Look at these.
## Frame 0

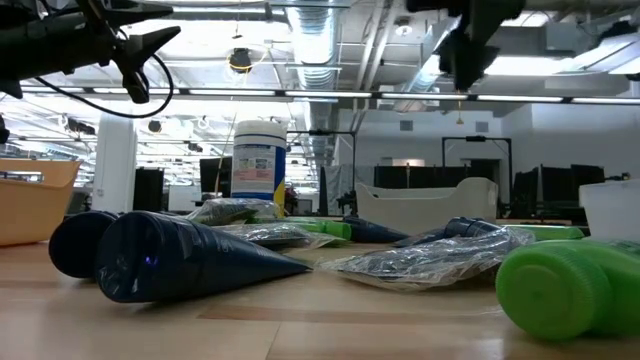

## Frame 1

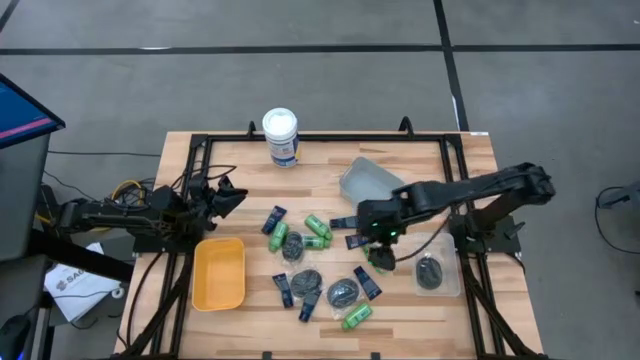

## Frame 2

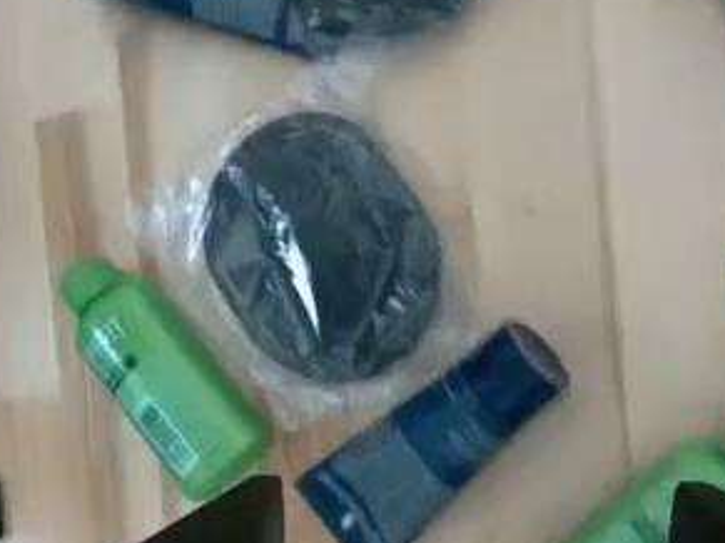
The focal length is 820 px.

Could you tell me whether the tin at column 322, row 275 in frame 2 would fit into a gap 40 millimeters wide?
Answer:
no
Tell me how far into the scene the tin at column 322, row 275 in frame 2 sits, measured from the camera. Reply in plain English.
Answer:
It's about 279 millimeters away.
